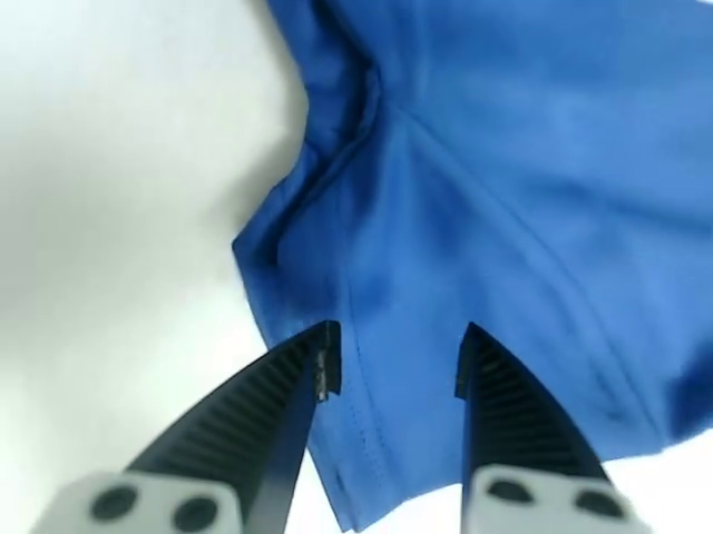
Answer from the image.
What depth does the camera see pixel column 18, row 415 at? 0.156 meters
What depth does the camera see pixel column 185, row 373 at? 0.157 meters
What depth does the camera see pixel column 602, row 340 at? 0.162 meters
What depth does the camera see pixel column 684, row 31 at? 0.141 meters
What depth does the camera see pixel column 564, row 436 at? 0.087 meters
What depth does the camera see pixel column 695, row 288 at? 0.165 meters
